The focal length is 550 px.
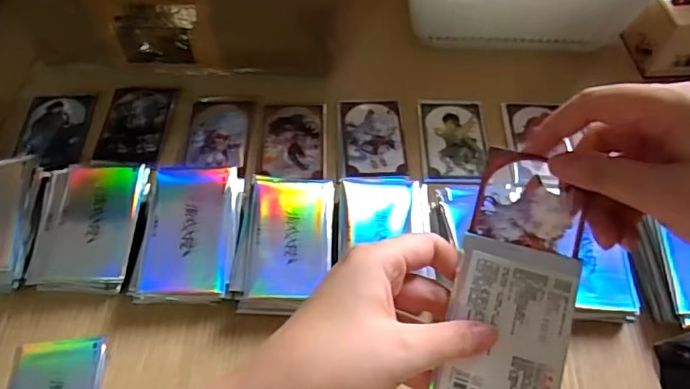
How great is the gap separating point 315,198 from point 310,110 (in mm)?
120

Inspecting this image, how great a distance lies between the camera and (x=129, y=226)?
408 mm

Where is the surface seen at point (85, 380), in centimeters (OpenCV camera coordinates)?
(-17.4, 12.5, 36.5)

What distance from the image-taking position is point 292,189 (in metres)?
0.414

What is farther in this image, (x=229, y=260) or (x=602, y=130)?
(x=229, y=260)

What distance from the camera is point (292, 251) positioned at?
15.40 inches

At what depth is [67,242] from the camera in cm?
40.0

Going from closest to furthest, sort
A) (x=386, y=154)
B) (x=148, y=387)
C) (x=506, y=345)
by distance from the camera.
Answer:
(x=506, y=345), (x=148, y=387), (x=386, y=154)

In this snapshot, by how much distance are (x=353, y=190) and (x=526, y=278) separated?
178 mm

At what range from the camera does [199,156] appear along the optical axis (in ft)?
1.544

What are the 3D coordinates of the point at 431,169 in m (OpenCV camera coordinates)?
(0.074, -0.021, 0.467)

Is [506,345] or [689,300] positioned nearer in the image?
[506,345]

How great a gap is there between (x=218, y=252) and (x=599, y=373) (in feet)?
0.917

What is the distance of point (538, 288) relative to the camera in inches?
10.67

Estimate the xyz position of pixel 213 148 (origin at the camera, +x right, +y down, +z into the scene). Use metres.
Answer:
(-0.115, -0.040, 0.476)

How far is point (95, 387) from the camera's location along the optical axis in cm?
36.4

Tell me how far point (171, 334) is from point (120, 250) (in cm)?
7.3

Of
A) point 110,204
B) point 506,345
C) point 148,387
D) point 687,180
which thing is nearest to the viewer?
point 687,180

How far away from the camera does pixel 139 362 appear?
0.372 m

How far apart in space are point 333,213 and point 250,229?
0.062 m

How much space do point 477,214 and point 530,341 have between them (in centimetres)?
6.8

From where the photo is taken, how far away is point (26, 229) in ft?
1.332

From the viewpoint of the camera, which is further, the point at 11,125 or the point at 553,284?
the point at 11,125
